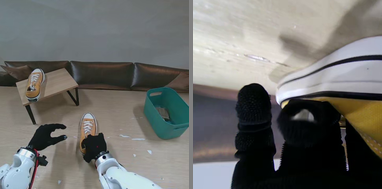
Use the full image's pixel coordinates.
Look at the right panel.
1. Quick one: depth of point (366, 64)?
7.4 cm
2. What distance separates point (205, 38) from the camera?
11.0 cm
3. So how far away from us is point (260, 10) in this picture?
6.6 cm
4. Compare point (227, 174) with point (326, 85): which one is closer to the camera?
Point (326, 85)
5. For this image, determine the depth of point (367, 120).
7.7 cm
